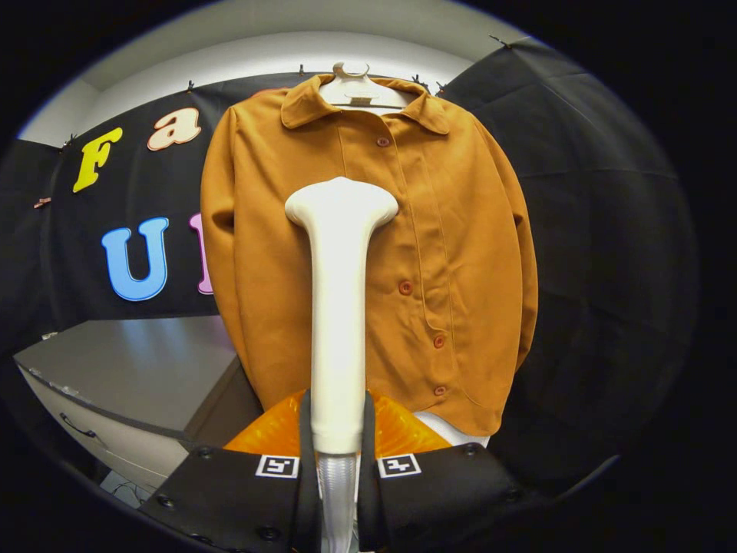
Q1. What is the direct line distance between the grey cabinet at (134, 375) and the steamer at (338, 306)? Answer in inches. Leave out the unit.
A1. 9.4

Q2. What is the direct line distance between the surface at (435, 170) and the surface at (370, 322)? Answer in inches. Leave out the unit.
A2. 9.0

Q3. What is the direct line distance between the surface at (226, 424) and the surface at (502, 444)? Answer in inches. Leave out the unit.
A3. 37.7

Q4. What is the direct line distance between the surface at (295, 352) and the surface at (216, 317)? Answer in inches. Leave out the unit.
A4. 8.5

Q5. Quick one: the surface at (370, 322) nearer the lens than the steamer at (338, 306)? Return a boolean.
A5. false

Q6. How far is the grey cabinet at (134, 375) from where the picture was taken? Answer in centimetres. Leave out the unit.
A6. 15.0

